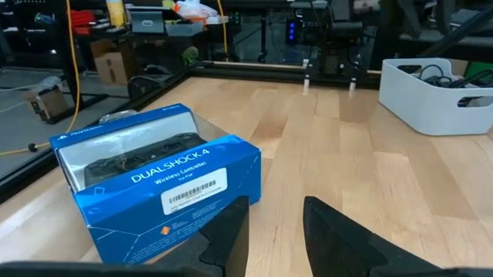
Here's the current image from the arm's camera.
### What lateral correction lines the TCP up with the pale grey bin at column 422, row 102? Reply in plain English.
260 mm to the right, more or less.

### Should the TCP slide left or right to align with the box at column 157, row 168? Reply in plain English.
My answer: left.

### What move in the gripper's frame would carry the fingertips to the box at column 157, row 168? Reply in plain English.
The gripper should go 97 mm to the left, 42 mm down and 152 mm forward.

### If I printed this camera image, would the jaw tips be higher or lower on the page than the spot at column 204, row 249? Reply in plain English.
The jaw tips are higher in the camera image.

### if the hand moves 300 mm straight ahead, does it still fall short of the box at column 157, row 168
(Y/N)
N

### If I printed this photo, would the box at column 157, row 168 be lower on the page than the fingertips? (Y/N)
N.

